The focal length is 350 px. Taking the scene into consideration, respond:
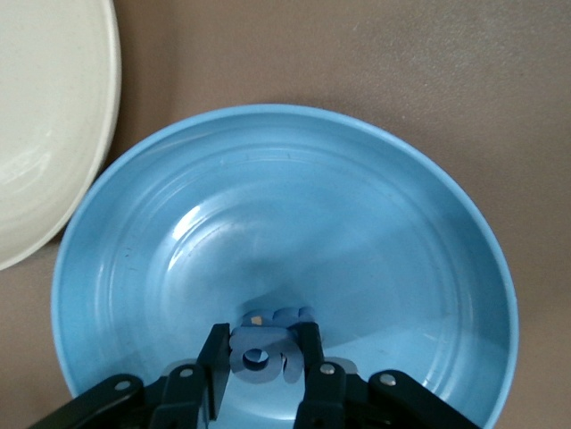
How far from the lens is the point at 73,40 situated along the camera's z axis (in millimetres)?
151

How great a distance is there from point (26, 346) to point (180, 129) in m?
0.17

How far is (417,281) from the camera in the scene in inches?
6.21

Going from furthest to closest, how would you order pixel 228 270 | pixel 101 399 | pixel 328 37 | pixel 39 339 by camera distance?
1. pixel 39 339
2. pixel 228 270
3. pixel 328 37
4. pixel 101 399

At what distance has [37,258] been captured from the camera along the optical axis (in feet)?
0.60

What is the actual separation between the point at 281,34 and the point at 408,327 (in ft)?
0.47

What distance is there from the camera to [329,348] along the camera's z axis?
0.563ft

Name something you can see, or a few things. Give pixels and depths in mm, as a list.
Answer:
- small blue foam letter (258, 358): 147 mm

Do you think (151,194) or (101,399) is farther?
(151,194)

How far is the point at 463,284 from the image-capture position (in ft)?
0.49

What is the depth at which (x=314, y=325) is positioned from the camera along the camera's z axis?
0.502ft

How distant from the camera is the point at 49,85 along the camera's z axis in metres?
0.16

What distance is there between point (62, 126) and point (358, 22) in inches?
5.55

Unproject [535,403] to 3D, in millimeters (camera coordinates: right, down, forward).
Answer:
(124, 94, 171)

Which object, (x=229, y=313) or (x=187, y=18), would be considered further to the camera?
(x=229, y=313)

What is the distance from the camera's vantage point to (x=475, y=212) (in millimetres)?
127

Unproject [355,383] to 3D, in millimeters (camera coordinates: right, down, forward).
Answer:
(23, 56, 115)

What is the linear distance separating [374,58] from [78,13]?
129mm
